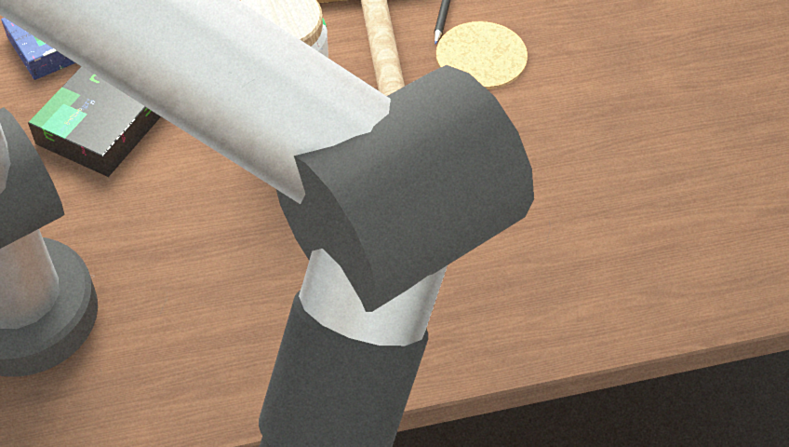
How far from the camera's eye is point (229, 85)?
1.774 ft

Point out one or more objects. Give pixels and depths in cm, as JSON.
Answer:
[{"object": "box", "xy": [91, 123], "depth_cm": 104.5}]

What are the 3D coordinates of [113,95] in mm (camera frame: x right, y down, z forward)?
(-251, -114, 1065)

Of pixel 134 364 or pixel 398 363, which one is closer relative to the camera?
pixel 398 363

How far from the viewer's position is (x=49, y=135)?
1043 mm

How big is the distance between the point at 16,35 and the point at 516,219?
0.690 meters

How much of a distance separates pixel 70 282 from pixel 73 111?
0.187 m

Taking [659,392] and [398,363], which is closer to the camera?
[398,363]

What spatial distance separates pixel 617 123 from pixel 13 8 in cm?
66.4

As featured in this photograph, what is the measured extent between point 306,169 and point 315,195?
14 mm

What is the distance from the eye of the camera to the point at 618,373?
3.091 feet

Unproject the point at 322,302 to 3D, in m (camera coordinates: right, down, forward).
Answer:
(-0.035, 0.038, 0.582)

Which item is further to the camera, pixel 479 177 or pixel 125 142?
pixel 125 142

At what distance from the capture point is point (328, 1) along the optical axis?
46.20 inches

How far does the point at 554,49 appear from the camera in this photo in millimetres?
1144

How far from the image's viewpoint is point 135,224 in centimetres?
101.7

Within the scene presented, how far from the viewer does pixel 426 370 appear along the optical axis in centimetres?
93.4

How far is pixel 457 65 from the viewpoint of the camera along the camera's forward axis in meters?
1.125
